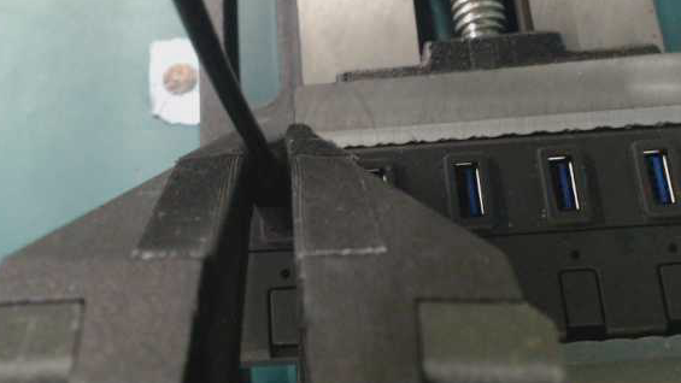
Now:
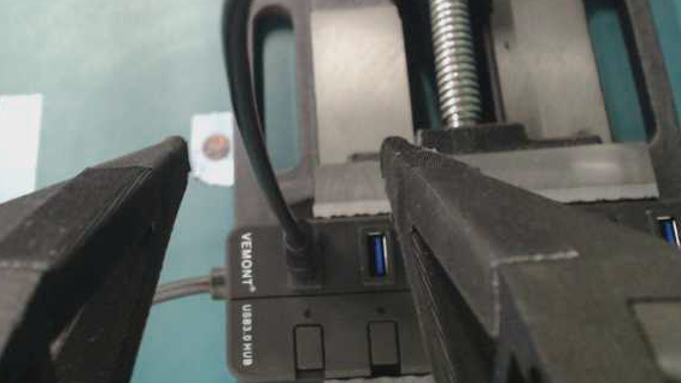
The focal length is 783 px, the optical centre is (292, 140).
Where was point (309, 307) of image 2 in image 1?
[286, 265]
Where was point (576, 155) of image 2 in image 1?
[628, 70]
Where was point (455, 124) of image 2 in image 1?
[472, 35]
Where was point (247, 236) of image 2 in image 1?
hidden
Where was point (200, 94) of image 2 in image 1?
[161, 17]
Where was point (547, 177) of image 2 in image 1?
[593, 96]
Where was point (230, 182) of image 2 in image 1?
[196, 120]
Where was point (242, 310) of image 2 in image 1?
hidden
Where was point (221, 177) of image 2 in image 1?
[184, 114]
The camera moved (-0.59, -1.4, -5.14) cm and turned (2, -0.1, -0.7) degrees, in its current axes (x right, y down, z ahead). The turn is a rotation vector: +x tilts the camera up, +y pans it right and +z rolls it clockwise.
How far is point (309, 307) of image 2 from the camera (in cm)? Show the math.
Match in image 1: (286, 265)
Lens distortion: small
With the camera's turn undone = (286, 265) rotated by (-2, 0.1, 0.7) degrees = (286, 293)
Parallax in x = 286 - 309 = -23 px
Pixels from centre = 286 - 292 = -6 px
Depth = (focal length * move right - pixels from centre * move ahead) / parallax = (783 * (-0.59) - (-6) * (-5.14)) / (-23) = (-461.97 - 30.84) / (-23) = -492.81 / (-23) = 21.4 cm
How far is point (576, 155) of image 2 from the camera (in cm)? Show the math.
Match in image 1: (628, 70)
Lens distortion: small
With the camera's turn undone = (628, 70) rotated by (-2, 0.1, 0.7) degrees = (629, 102)
Parallax in x = 629 - 576 = 53 px
Pixels from centre = 629 - 292 = 337 px
Depth = (focal length * move right - pixels from centre * move ahead) / parallax = (783 * (-0.59) - 337 * (-5.14)) / 53 = (-461.97 - (-1732.18)) / 53 = 1270.21 / 53 = 24.0 cm
